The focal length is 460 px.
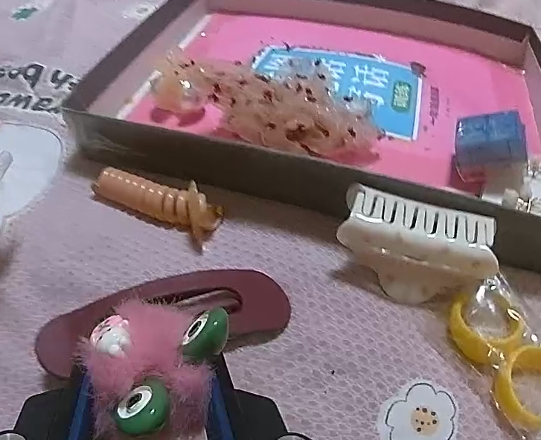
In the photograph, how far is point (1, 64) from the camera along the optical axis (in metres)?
0.354

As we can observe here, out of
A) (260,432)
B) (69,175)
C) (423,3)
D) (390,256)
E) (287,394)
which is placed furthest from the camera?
(423,3)

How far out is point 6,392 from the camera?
0.163 meters

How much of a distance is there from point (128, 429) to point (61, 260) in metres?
0.155

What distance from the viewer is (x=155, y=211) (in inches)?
9.09

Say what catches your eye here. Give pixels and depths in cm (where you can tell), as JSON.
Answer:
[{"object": "peach spotted scrunchie", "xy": [271, 106], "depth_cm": 25.1}, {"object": "blue case", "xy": [487, 140], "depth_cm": 23.3}, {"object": "maroon snap clip", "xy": [249, 307], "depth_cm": 18.9}, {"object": "shallow brown box", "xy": [302, 185], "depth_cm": 22.8}, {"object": "orange spiral hair tie", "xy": [153, 199]}, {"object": "fluffy pink hair clip", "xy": [153, 374], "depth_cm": 9.3}]

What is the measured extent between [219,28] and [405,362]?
317 millimetres

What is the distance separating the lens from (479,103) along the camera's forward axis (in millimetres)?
303

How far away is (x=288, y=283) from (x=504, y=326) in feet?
0.347

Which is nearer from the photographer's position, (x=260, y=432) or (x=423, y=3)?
(x=260, y=432)

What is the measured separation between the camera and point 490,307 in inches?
7.77

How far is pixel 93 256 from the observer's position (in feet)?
0.713

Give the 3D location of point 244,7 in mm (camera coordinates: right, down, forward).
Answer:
(-15, -198, 395)

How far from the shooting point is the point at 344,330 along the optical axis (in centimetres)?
19.3

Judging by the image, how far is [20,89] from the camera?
1.071 ft

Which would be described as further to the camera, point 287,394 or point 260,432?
point 287,394

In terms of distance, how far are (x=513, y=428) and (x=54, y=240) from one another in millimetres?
243

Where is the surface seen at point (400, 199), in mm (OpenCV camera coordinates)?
(60, -9, 204)
